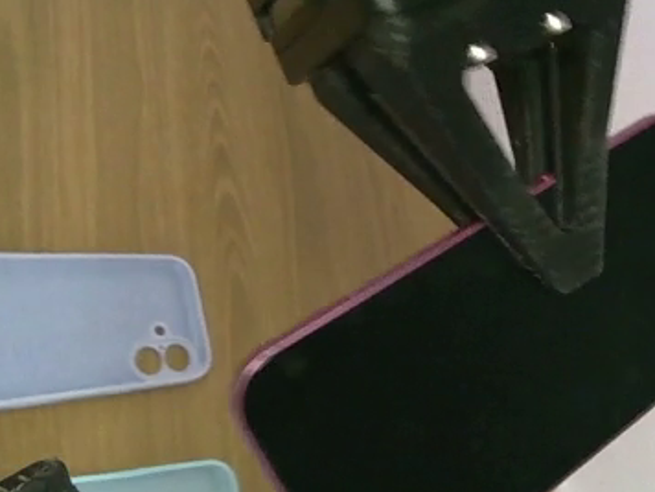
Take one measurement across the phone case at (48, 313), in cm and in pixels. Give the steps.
Actual size ≈ 7.5 cm
Opposite edges: (42, 255), (57, 400)
Apparent size = √((57 - 42)² + (400 - 255)²) = 146 px
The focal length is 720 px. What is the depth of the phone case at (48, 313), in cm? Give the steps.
Distance from the camera = focal length · actual size / apparent size = 720 · 7.5 / 146 = 37.0 cm
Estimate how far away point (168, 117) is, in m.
0.471
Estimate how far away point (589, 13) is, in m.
0.160
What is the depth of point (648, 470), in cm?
59.4
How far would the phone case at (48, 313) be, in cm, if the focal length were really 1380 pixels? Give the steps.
Distance from the camera = focal length · actual size / apparent size = 1380 · 7.5 / 146 = 70.9 cm
